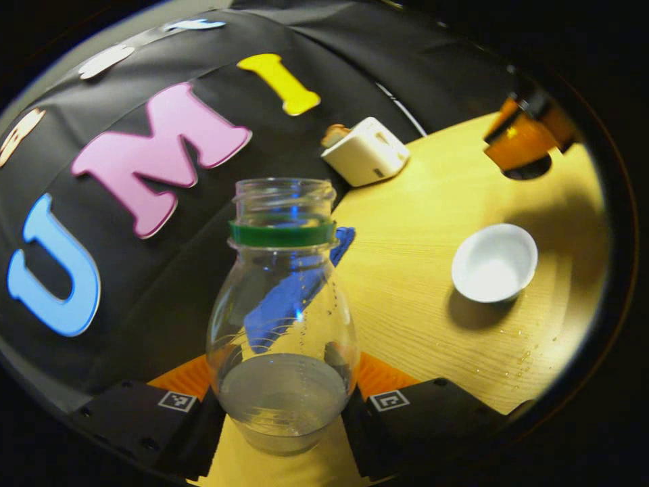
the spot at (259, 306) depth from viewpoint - 0.071 meters
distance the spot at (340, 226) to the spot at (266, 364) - 0.540 meters
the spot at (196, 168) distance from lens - 0.399 meters
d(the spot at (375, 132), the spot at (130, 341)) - 0.862 meters
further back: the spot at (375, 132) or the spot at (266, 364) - the spot at (375, 132)
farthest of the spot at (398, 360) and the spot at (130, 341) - the spot at (130, 341)
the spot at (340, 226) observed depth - 0.593 meters
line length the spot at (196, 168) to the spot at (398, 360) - 0.538 meters
